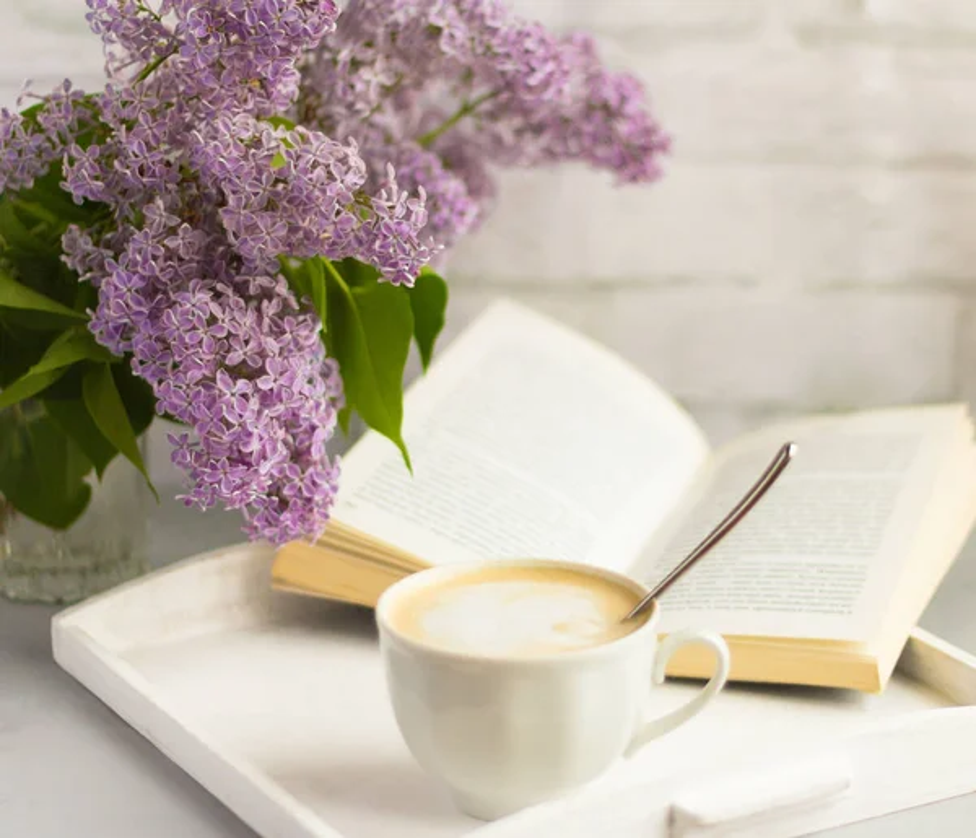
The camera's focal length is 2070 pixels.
Between the white ceramic cup at (529, 703) and the book page at (526, 451), the more distant from the lens is the book page.
Measured in 3D, the distance from the book page at (526, 451) to the foam on coffee at (518, 612) is 22.0 cm.
The segment joining the purple lilac flower at (225, 368) and the cup rim at (506, 659) has a length of 14.1 cm.
From the lens, the foam on coffee at (518, 612) is about 65.5 cm away.
